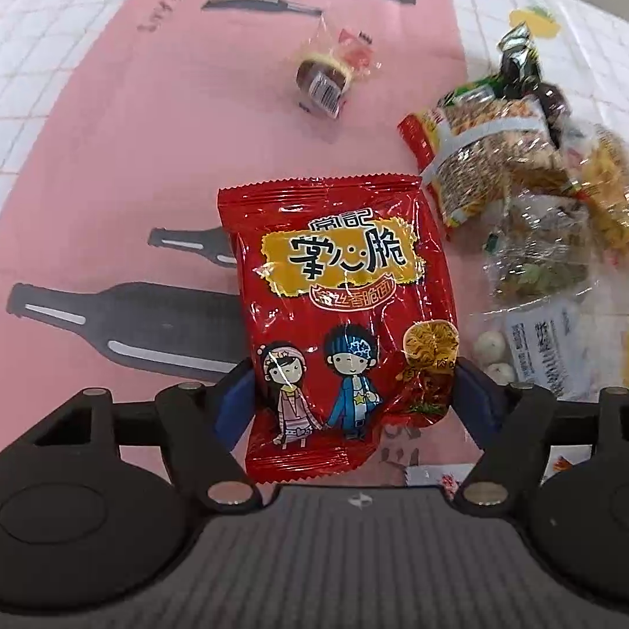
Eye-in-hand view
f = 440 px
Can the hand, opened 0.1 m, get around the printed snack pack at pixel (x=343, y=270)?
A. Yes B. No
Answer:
A. Yes
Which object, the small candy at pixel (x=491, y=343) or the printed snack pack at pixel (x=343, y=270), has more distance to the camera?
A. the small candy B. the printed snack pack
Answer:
A. the small candy
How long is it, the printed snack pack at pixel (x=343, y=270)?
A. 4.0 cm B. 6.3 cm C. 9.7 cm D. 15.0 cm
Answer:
C. 9.7 cm
